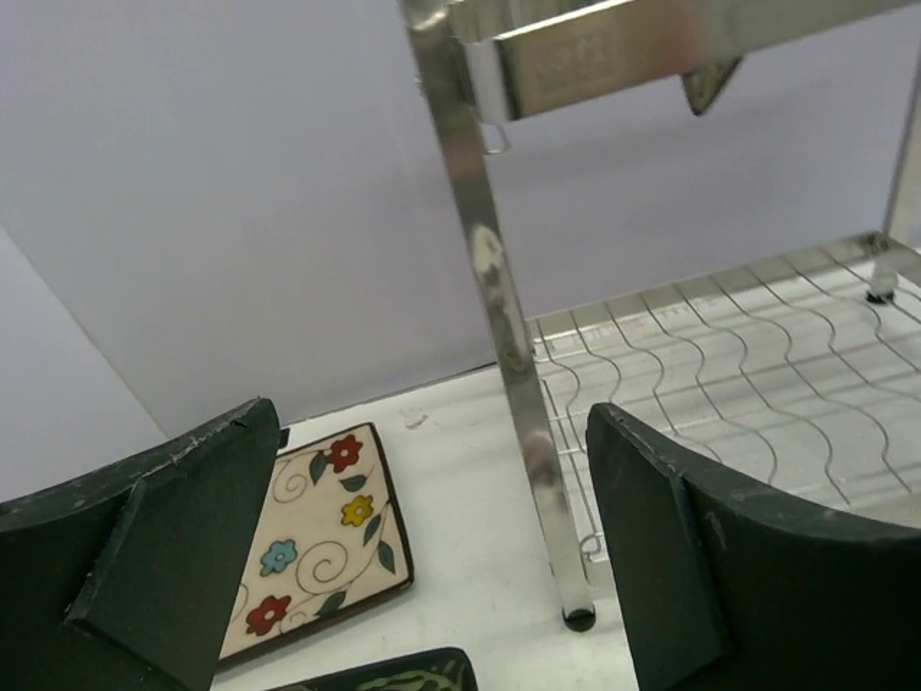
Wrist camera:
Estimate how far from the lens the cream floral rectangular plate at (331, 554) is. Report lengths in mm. Around 492 millimetres
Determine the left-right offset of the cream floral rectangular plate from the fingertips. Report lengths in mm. 98 millimetres left
